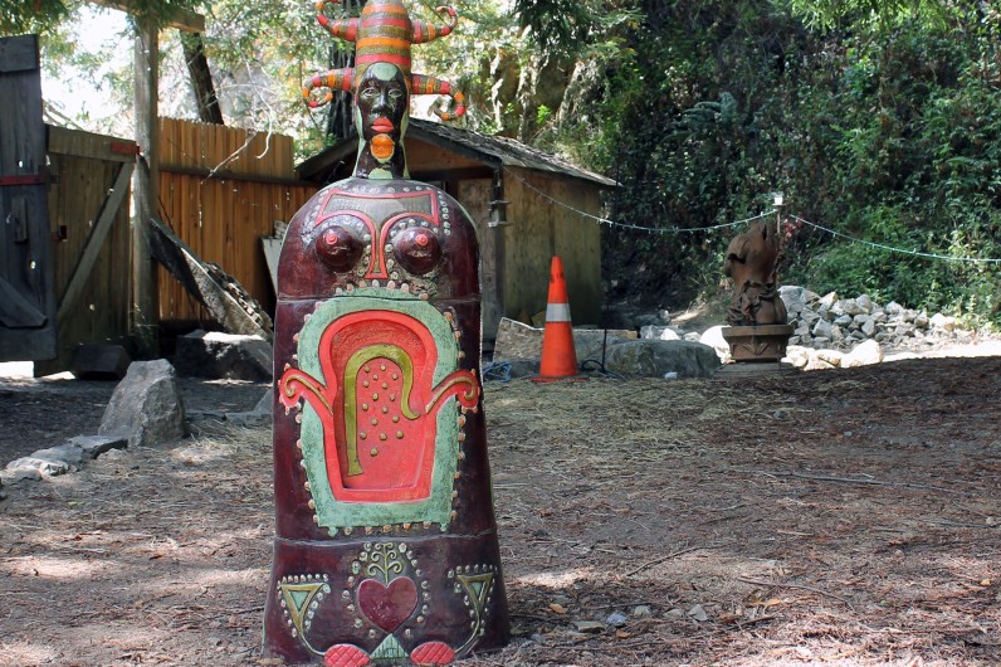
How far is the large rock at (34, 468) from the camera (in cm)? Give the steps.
Edge pixels: (6, 466), (73, 469)
Real size: about 31.0 cm
Size in pixels = sqrt((73 - 6)^2 + (469 - 466)^2) = 67 px
Focal length: about 1060 px
Distance = focal length * real size / size in pixels = 1060 * 31.0 / 67 = 490.4 cm
